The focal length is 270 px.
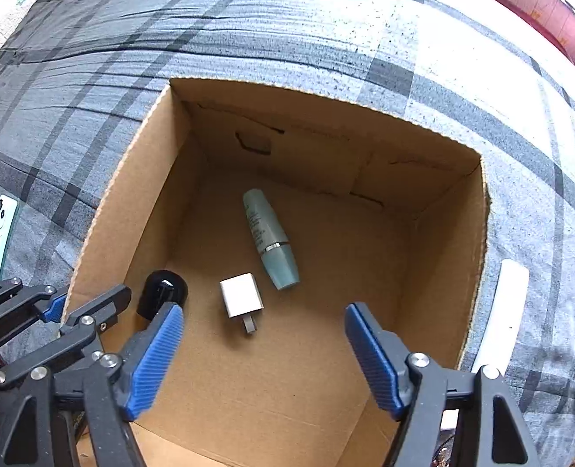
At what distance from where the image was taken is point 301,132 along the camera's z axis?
0.17 metres

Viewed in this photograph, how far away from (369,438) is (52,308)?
9.01 inches

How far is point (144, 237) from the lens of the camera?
17.8 cm

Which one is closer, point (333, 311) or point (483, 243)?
point (483, 243)

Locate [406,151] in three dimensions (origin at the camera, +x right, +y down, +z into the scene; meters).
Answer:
(0.077, -0.052, 0.156)

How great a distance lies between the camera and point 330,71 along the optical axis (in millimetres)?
274

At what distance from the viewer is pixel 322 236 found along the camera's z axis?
0.755 ft

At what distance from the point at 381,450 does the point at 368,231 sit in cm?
17.6

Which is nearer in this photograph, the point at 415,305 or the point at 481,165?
the point at 481,165

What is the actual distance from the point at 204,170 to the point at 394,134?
17.1 cm

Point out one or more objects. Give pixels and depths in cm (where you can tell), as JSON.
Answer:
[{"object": "open cardboard box", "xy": [113, 202], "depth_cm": 13.5}, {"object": "teal bottle", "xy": [271, 242], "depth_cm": 20.7}, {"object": "mint-green phone", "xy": [0, 233]}, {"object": "white charger plug", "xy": [238, 296], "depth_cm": 19.4}, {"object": "black cylinder", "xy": [164, 292], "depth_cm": 19.1}]

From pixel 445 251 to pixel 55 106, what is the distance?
0.55 m

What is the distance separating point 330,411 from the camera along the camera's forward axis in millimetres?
193

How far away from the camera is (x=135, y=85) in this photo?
0.943 ft

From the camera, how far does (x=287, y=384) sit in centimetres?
20.1

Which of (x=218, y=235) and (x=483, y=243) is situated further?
(x=218, y=235)

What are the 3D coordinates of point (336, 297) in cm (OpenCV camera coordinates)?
(4.1, 5.3, 21.8)

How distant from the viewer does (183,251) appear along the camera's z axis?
22.9 centimetres
